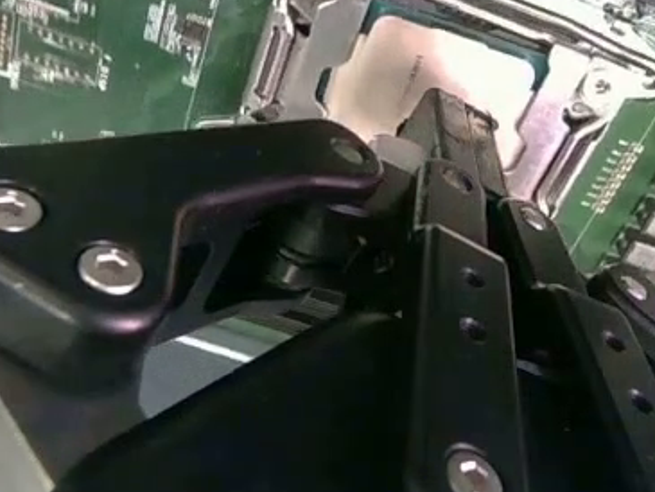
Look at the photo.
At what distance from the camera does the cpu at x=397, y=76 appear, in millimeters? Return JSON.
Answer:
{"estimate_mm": 160}
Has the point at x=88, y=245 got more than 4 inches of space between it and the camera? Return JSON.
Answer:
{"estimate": false}
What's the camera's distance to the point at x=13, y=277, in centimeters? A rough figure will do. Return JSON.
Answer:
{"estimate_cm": 7}
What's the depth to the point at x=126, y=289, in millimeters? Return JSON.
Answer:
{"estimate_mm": 72}
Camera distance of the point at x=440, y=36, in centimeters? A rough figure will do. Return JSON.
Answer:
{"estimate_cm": 15}
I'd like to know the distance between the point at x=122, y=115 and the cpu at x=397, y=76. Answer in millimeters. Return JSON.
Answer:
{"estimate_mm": 73}
